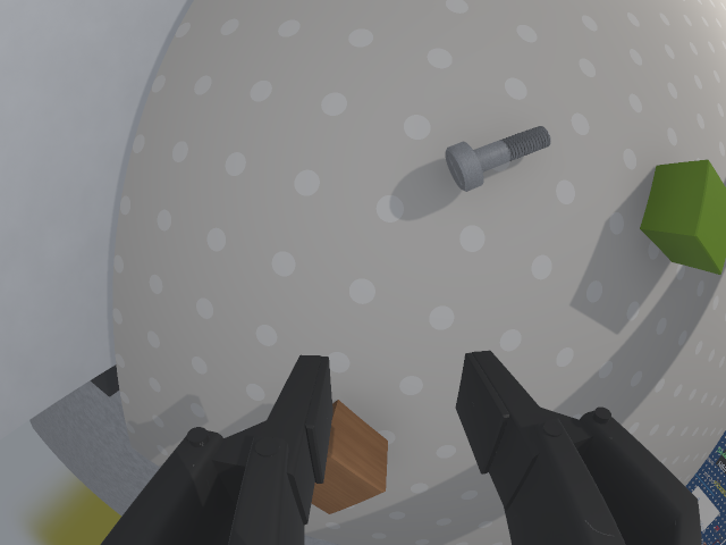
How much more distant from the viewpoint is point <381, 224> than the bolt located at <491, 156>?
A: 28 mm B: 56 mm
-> A
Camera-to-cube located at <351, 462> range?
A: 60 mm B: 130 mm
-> B
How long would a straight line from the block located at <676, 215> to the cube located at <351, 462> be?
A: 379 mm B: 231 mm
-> B
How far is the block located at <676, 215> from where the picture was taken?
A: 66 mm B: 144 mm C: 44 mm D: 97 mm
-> D
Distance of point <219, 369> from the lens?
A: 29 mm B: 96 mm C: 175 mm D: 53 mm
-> C
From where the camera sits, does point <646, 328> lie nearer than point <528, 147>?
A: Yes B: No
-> B
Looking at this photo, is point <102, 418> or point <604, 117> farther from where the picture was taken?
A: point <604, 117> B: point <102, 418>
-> B
